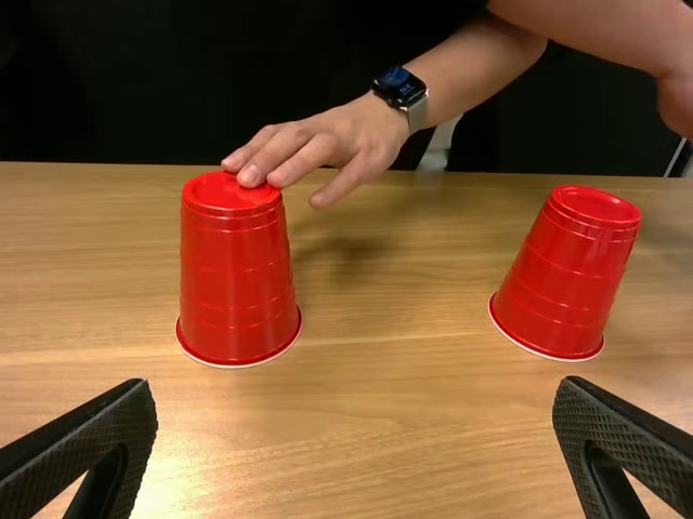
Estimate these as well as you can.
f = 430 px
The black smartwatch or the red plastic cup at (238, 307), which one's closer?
red plastic cup
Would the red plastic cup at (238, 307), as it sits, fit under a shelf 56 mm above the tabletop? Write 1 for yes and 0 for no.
0
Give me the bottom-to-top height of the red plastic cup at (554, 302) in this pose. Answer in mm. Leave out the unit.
113
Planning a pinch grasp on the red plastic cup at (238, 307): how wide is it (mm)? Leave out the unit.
71
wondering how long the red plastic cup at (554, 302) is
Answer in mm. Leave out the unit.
136
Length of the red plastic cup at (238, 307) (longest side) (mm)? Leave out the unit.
124
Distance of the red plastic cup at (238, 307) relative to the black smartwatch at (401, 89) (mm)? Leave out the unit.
231
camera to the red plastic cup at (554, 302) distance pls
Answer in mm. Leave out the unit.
315
